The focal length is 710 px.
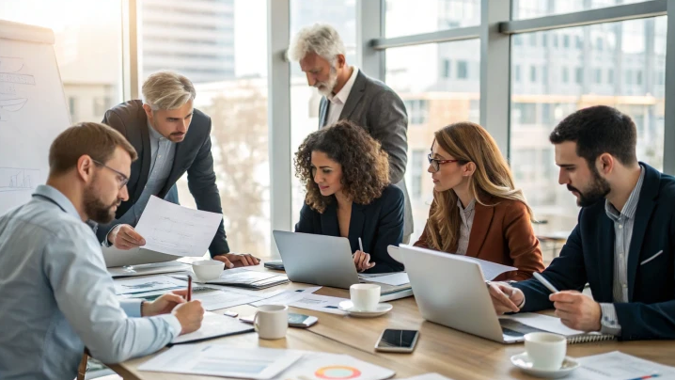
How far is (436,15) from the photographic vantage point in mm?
4335

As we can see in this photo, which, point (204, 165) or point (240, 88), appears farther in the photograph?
point (240, 88)

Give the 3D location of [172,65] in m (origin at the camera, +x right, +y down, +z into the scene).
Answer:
(-1.03, -0.78, 4.44)

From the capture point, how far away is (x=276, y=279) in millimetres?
2475

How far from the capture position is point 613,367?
1485 millimetres

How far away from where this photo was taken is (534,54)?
3800 millimetres

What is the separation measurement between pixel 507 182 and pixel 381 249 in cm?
55

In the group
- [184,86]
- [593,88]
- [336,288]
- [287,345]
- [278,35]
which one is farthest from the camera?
[278,35]

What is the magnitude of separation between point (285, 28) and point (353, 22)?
1.58 ft

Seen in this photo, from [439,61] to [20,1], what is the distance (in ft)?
7.83

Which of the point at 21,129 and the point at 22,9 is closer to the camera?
the point at 21,129

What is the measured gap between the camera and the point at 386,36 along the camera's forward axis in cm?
482

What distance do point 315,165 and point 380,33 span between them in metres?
2.19

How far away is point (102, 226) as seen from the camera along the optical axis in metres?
2.65

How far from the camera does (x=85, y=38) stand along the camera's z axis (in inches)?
159

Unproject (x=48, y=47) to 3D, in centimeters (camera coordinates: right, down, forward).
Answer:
(-137, -67, 338)

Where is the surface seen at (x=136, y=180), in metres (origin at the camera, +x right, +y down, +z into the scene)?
(-0.85, -0.04, 3.03)

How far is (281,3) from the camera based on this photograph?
4699 mm

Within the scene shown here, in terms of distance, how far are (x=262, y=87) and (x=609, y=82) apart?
2.29m

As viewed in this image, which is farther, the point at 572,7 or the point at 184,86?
the point at 572,7

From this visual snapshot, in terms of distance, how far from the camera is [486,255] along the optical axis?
8.34 ft

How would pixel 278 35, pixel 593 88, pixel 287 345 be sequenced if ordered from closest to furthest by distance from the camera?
1. pixel 287 345
2. pixel 593 88
3. pixel 278 35

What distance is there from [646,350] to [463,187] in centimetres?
114
